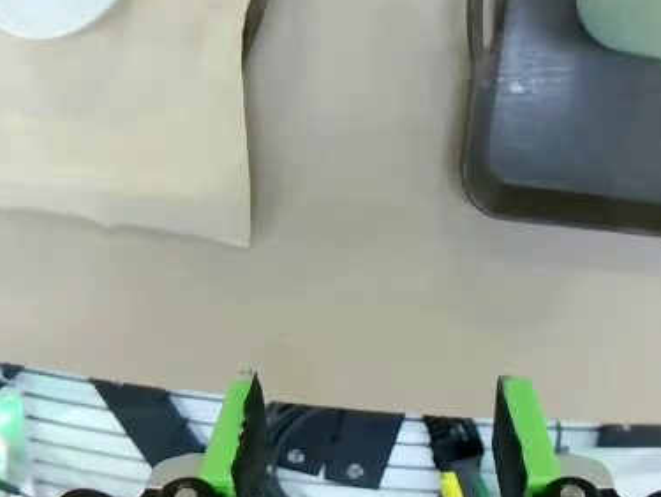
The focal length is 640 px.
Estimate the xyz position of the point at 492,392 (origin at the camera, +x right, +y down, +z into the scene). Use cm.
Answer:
(11.5, 10.3, 44.0)

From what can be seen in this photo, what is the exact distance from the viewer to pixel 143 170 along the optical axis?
404 mm

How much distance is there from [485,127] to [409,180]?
0.058m

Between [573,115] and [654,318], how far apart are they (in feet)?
0.514

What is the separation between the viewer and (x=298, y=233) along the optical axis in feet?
1.374

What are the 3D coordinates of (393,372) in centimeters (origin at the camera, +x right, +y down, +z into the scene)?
(4.4, 8.7, 44.3)

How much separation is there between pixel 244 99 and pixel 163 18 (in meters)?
0.073

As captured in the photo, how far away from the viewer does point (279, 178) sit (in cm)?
40.8

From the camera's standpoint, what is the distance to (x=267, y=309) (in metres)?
0.439

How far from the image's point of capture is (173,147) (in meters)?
0.397

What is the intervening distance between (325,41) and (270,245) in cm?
13.7

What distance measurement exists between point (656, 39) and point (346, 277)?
245 mm

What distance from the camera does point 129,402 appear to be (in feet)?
1.592

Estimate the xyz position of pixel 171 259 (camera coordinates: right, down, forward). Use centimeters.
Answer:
(-11.0, 0.8, 43.7)

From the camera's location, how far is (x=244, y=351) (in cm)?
45.1

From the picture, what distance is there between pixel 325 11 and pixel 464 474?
0.357m

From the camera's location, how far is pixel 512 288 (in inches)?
16.41

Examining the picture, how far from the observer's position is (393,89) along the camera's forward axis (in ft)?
1.262
